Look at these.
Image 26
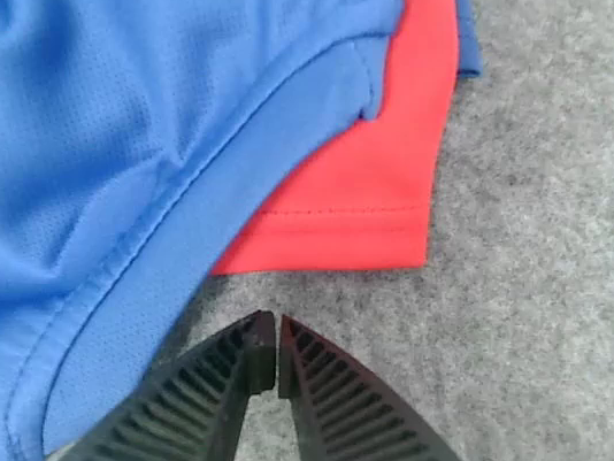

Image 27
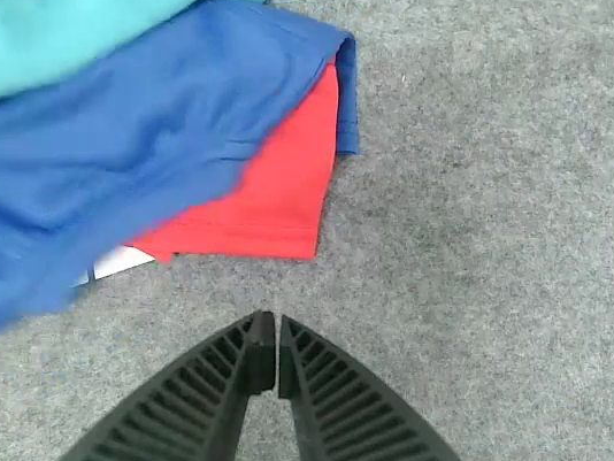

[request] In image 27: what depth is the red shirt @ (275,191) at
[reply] 24.7 centimeters
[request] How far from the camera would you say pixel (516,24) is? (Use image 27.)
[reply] 29.5 centimeters
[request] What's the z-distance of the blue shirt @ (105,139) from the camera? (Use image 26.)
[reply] 12.8 centimeters
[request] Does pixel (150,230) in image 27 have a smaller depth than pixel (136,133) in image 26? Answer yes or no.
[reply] no
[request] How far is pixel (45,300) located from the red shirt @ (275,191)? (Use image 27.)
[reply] 11.7 centimeters
